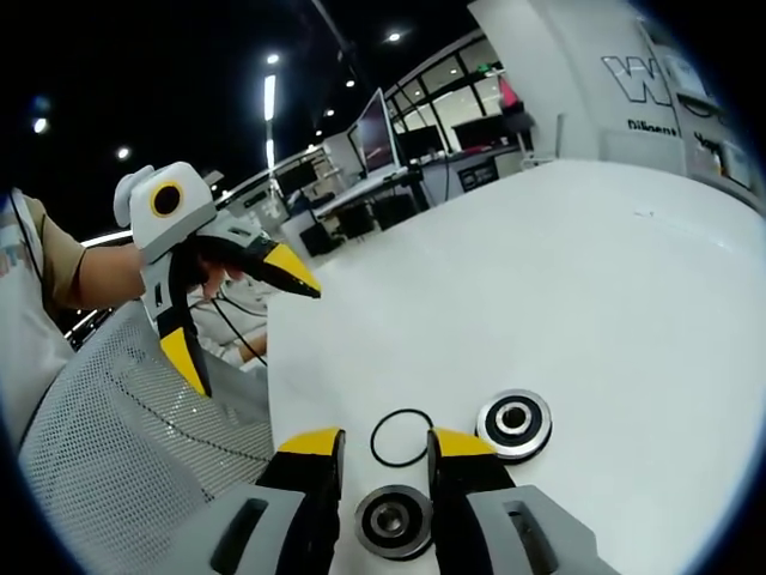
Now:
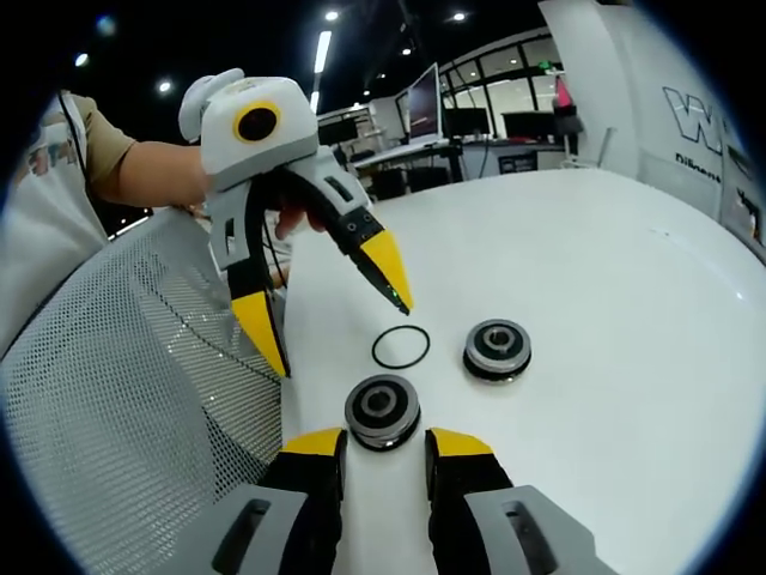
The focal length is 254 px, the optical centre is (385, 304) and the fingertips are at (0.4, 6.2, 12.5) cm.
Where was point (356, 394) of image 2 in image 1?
[364, 509]
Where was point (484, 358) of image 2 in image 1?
[500, 446]
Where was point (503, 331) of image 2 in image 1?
[516, 406]
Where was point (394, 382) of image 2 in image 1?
[402, 494]
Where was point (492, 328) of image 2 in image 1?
[504, 405]
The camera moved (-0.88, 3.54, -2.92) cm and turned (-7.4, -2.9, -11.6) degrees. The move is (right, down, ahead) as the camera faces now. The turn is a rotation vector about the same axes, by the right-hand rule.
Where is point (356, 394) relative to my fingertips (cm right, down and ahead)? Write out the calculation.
In image 1: (364, 509)
Lens distortion: too large to triangulate
Estimated depth ≈ 13.8 cm
Right of the camera ≈ -1.7 cm
Down from the camera ≈ 5.2 cm
From the fingertips = (right, down, depth) - fingertips = (-1.7, 5.2, 13.8) - (0.4, 6.2, 12.5) = (-2.1, -1.0, 1.3) cm
Between the fingers? maybe
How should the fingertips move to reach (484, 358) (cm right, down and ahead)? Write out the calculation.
In image 1: (500, 446)
Lens distortion: too large to triangulate
Estimated depth ≈ 13.6 cm
Right of the camera ≈ 5.6 cm
Down from the camera ≈ 3.1 cm
From the fingertips = (right, down, depth) - fingertips = (5.6, 3.1, 13.6) - (0.4, 6.2, 12.5) = (5.2, -3.1, 1.1) cm
Between the fingers? no
